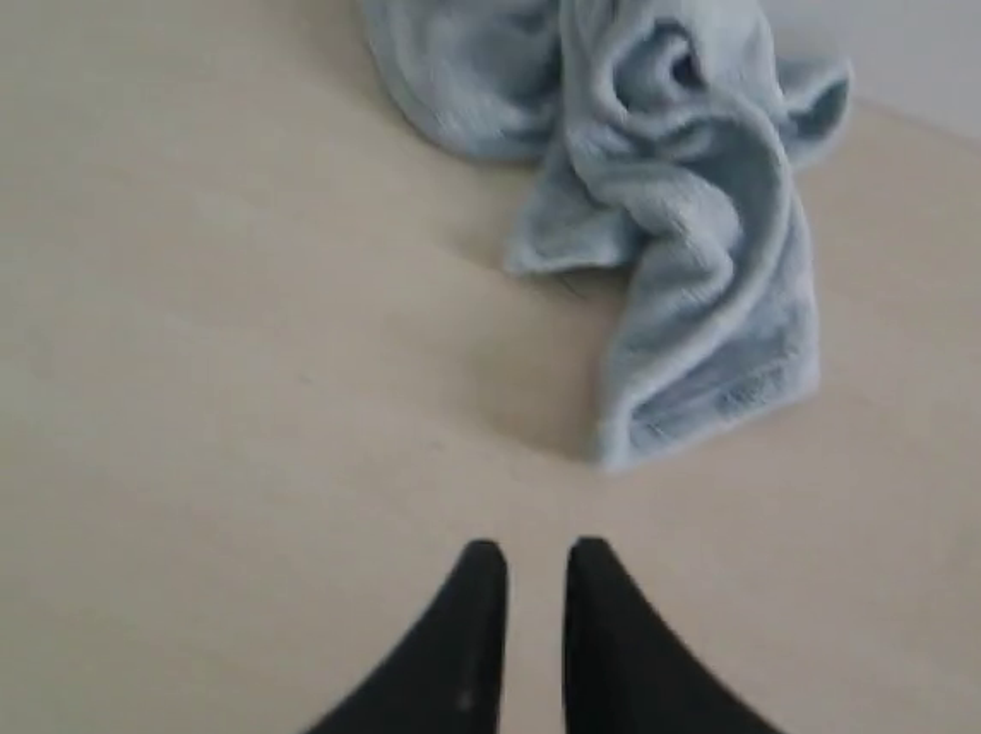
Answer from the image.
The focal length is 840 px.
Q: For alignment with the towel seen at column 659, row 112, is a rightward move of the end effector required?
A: yes
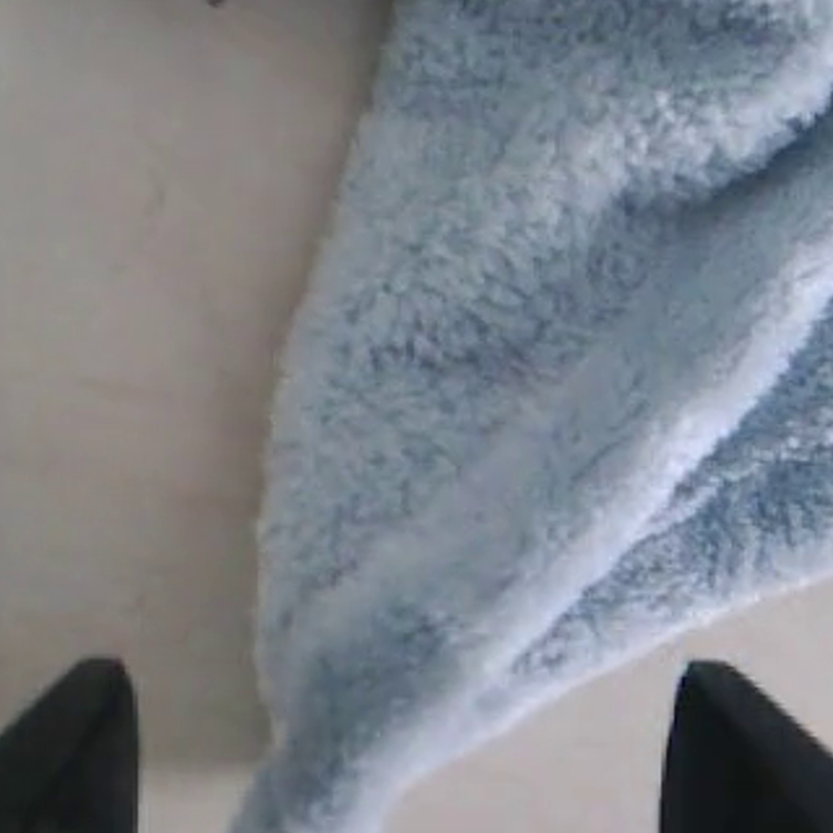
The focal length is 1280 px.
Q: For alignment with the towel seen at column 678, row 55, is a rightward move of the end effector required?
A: yes
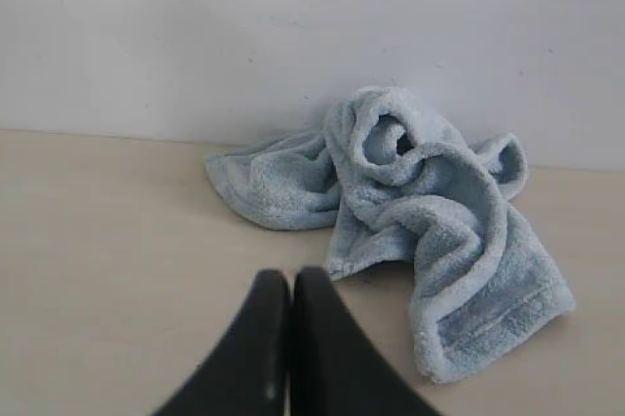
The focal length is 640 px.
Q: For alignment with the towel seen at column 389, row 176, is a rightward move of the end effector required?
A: yes
